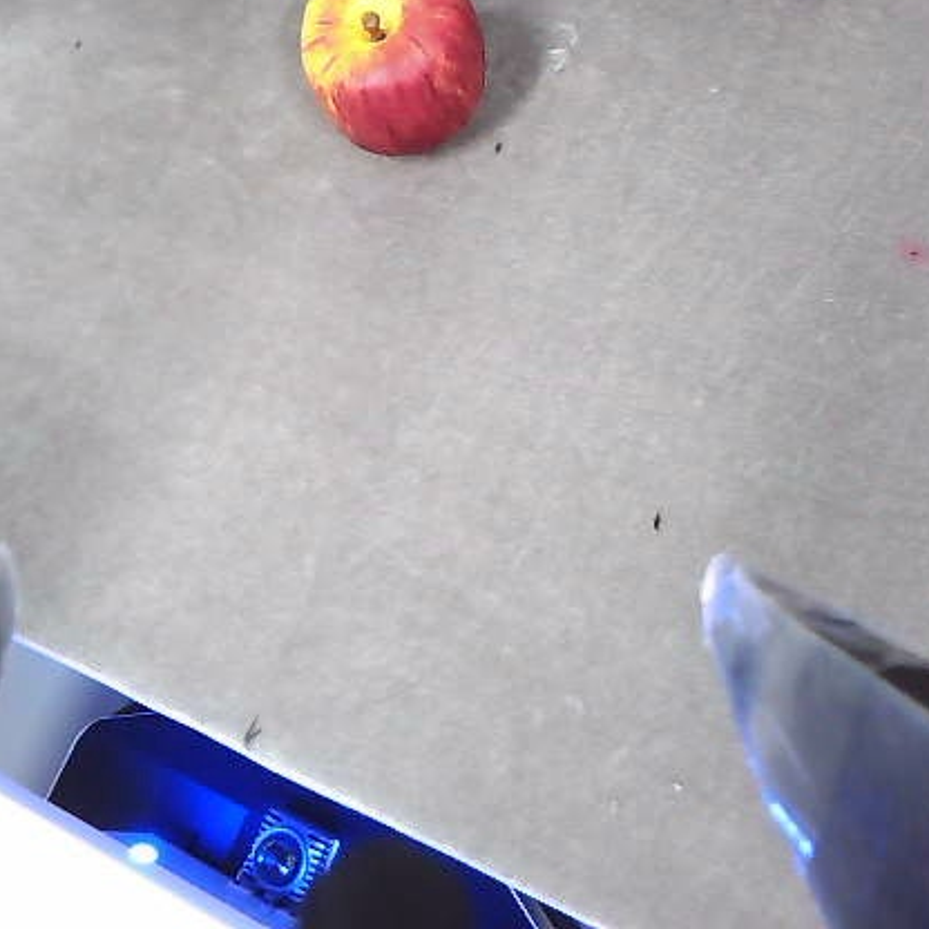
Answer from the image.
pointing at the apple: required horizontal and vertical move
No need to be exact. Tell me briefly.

Jog 0 in right and 2 in up.

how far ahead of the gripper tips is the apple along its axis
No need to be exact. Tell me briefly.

11 in more.

